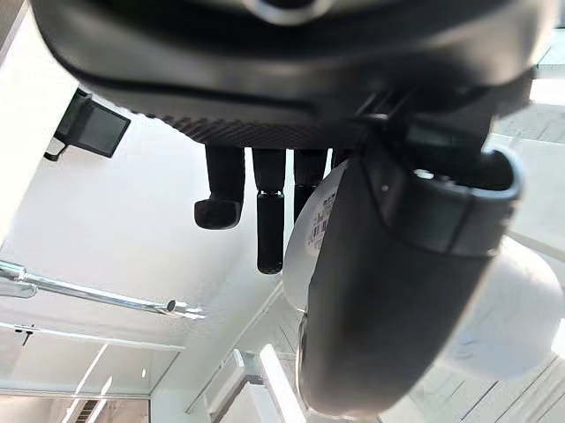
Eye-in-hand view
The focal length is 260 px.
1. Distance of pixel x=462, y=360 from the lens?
Approximately 9.4 centimetres.
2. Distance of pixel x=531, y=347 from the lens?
Approximately 9.6 centimetres.
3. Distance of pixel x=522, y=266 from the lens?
Approximately 9.7 centimetres.
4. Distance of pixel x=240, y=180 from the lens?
Approximately 13.4 centimetres.
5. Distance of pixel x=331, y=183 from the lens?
Approximately 9.3 centimetres.
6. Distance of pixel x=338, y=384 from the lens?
Approximately 7.1 centimetres.
